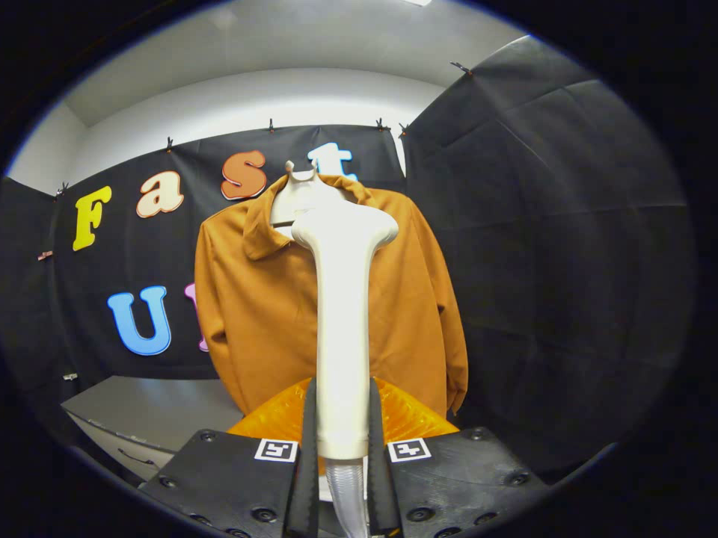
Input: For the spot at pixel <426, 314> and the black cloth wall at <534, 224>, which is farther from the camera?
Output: The more distant is the black cloth wall at <534, 224>.
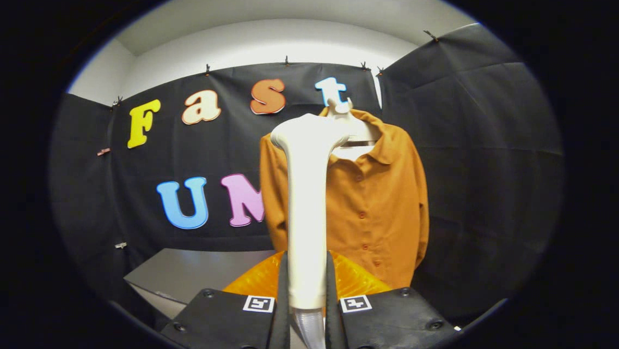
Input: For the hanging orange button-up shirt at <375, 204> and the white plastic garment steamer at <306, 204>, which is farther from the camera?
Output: The more distant is the hanging orange button-up shirt.
